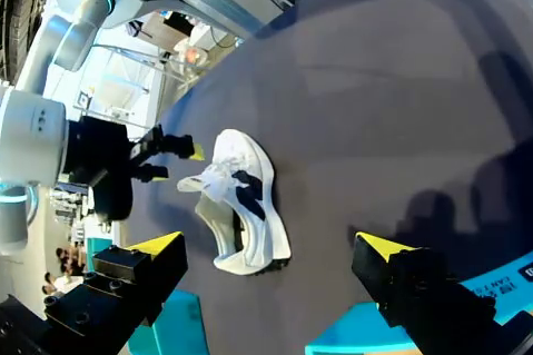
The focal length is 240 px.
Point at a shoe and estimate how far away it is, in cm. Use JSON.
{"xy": [234, 186], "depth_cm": 38.1}
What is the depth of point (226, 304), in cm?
43.7
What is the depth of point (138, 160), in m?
0.254
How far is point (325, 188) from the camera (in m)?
0.363
